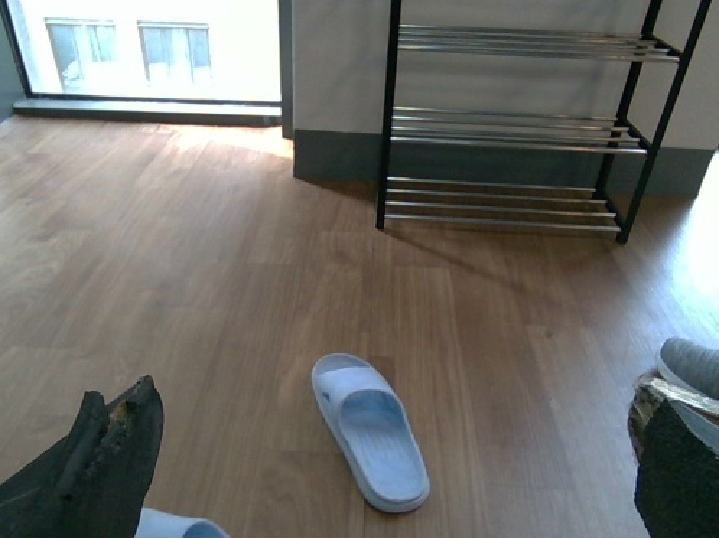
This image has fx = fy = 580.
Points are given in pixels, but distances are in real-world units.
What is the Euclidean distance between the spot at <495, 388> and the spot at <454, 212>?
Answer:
53 centimeters.
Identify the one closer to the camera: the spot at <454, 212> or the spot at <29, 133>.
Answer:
The spot at <454, 212>.
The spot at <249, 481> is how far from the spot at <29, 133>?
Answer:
139 centimeters.
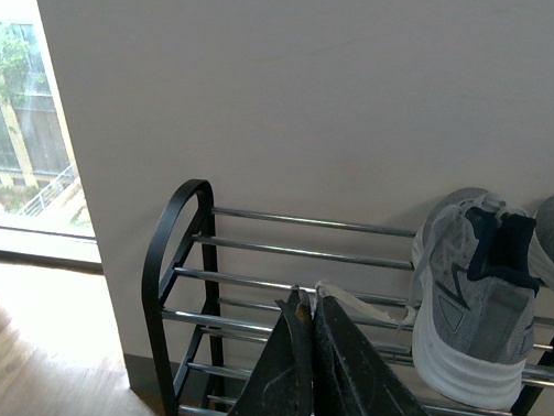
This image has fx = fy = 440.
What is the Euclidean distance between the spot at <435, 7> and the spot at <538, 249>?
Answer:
27 centimeters.
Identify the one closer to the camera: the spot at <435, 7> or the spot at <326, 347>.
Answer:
The spot at <326, 347>.
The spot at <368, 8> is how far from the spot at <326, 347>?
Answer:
42 centimeters.
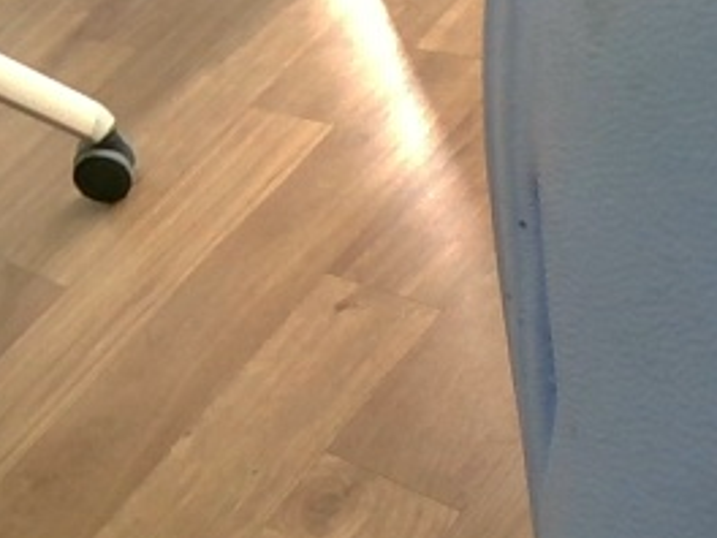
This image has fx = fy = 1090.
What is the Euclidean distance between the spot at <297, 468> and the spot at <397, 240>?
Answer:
22 centimeters.
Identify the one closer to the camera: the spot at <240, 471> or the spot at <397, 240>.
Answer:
The spot at <240, 471>.
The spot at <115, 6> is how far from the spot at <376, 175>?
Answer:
63 centimeters.
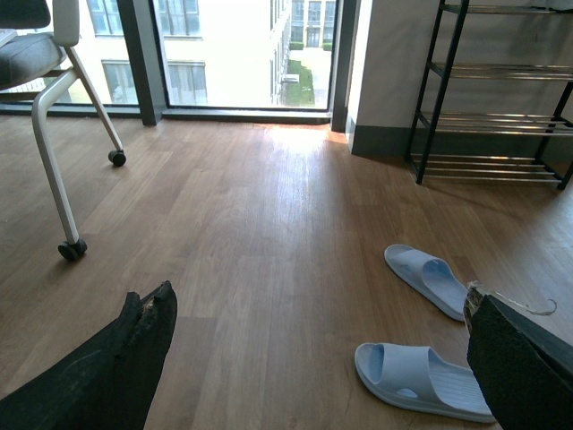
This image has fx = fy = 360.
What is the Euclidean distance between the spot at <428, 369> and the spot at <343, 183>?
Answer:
73 centimeters.
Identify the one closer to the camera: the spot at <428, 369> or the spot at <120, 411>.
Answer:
The spot at <120, 411>.
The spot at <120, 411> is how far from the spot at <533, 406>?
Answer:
9 centimeters.
